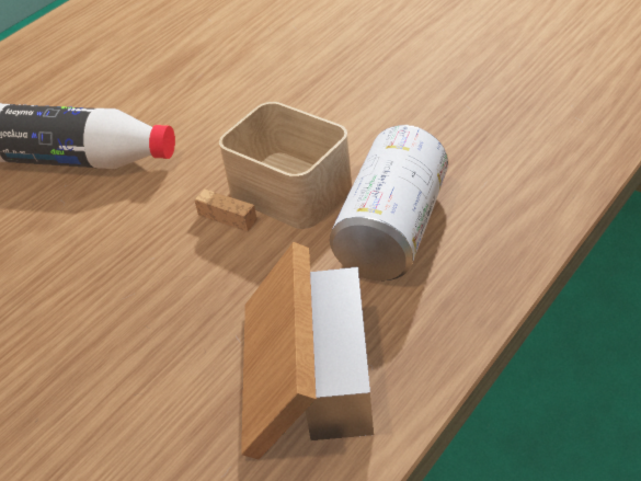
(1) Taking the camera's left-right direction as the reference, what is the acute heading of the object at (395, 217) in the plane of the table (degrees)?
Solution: Roughly 71°.
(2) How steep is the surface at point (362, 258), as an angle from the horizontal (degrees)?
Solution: Roughly 90°.
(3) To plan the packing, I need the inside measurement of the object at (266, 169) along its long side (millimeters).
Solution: Roughly 89 mm.
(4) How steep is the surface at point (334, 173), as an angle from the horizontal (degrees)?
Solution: Roughly 90°.
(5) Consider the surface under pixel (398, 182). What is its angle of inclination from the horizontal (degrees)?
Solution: Roughly 18°.
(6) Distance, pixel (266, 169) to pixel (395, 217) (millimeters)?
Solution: Roughly 124 mm.
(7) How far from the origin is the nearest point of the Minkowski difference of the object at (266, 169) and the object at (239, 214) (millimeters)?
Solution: Roughly 10 mm.
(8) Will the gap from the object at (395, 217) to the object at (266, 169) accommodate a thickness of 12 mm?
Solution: Yes.
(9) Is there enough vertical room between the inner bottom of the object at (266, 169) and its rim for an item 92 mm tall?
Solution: No.
